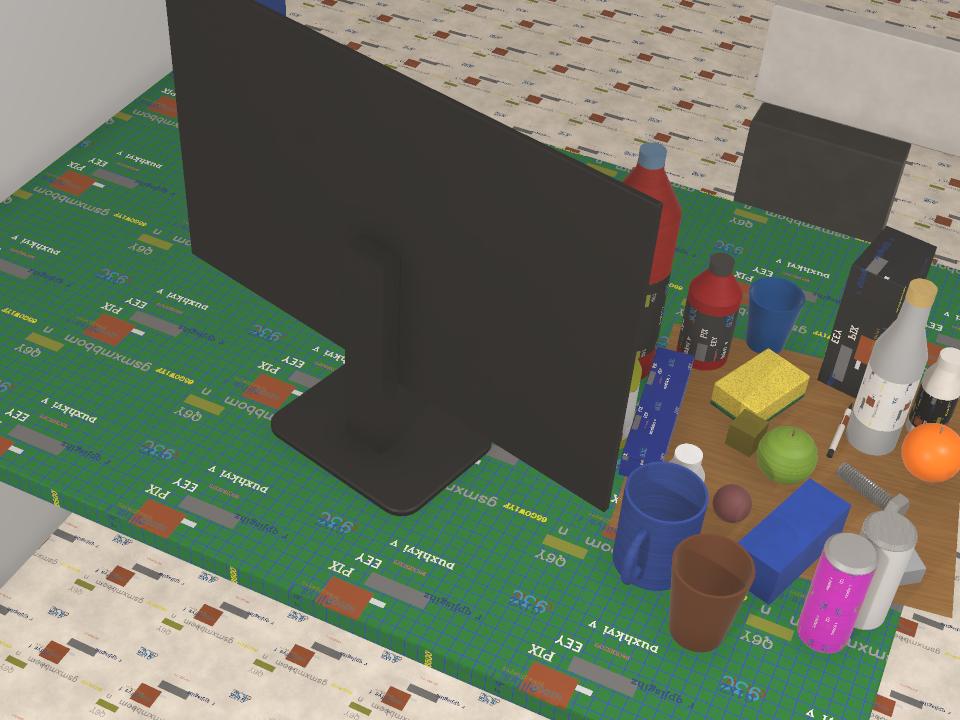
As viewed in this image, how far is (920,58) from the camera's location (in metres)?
3.206

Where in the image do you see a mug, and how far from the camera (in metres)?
(652, 537), 1.405 metres

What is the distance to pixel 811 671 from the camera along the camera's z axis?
4.573ft

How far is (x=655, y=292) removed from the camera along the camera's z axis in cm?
160.7

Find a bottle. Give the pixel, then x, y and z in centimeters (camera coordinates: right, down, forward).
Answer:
(711, 314), at (27.8, -5.5, 166.1)

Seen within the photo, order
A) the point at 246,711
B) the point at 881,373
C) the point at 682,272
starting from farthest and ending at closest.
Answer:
1. the point at 246,711
2. the point at 682,272
3. the point at 881,373

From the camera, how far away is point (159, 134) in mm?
2039

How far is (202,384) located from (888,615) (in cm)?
82.2

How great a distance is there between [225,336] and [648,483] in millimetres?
578

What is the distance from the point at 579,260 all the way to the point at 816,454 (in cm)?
47.6

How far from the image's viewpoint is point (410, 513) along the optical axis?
151.4cm

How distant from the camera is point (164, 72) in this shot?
215.5 cm

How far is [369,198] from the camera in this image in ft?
4.560

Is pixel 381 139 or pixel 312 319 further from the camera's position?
pixel 312 319

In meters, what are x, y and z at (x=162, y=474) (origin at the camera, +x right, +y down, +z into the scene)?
(-0.354, 0.128, 1.541)

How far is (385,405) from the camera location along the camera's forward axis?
1.523 metres

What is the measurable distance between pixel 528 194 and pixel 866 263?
0.544 meters

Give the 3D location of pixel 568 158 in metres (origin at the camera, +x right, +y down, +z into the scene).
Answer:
(0.076, -0.173, 1.188)
